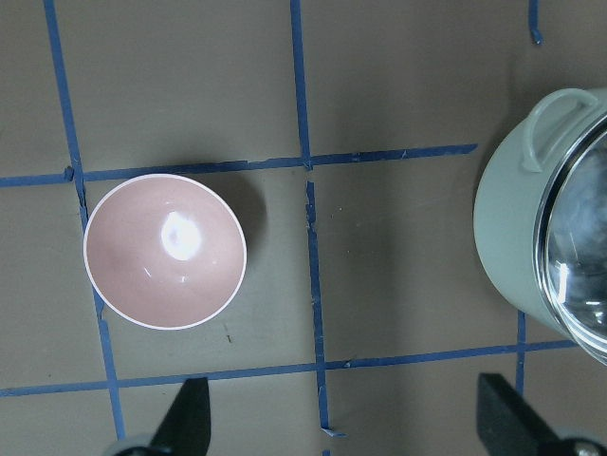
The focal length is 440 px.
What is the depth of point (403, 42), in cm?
44.5
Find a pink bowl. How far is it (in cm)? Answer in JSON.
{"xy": [165, 247], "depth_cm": 46.4}
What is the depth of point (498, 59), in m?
0.452
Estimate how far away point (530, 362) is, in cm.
52.0
